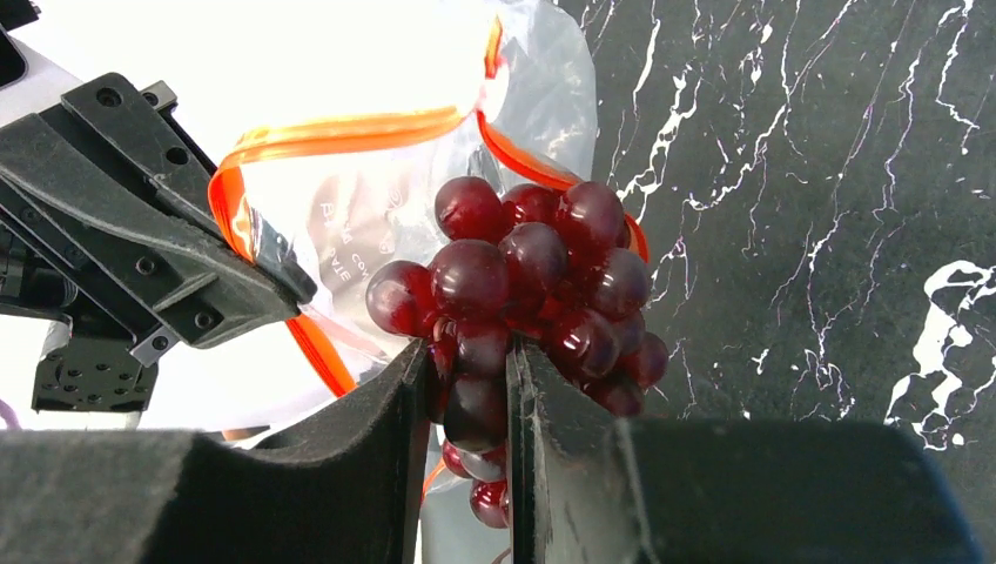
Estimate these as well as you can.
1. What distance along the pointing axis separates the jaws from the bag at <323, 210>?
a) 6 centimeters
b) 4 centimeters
b
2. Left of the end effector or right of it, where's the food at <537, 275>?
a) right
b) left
a
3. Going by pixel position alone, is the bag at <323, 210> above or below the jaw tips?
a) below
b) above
b
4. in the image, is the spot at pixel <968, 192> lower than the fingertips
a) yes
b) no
b
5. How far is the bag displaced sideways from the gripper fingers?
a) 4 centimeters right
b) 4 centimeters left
b
